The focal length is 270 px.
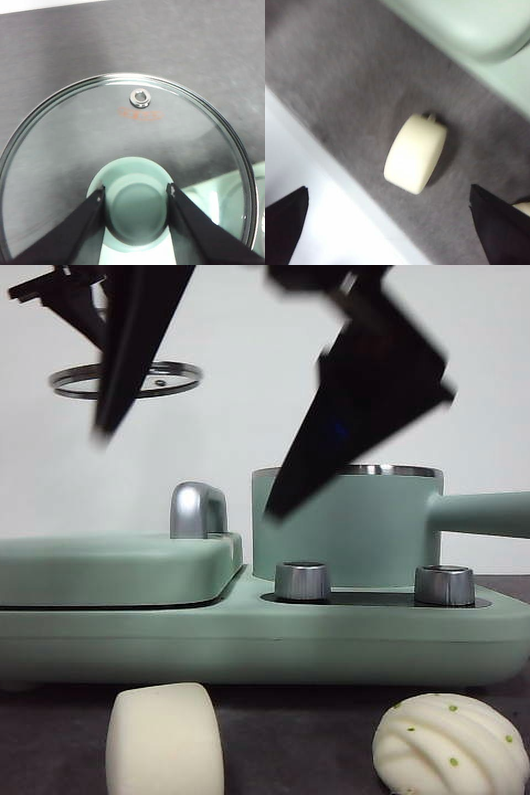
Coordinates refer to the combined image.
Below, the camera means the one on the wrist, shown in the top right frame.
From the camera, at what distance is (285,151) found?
28.5cm

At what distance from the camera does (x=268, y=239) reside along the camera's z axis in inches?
3.46

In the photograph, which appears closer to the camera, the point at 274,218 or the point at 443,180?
the point at 274,218

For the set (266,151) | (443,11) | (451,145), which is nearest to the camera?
(443,11)

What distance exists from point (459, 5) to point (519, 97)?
0.068 meters

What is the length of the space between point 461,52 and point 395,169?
9.9 cm

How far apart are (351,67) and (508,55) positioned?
151mm

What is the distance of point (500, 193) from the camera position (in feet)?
0.735

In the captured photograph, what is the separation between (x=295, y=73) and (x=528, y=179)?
24.5 centimetres

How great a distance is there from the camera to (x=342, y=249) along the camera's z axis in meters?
0.265

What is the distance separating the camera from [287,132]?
0.932 feet

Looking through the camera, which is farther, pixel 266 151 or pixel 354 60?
pixel 266 151

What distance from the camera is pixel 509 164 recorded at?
0.728ft

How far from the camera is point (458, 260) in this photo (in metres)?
0.233

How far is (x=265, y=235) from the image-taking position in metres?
0.086

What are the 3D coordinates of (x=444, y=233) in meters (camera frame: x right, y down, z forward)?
(0.041, 0.088, 0.237)

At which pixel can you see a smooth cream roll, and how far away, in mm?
(415, 153), 205 mm

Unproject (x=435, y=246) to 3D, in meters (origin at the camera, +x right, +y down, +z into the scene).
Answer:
(0.034, 0.101, 0.239)
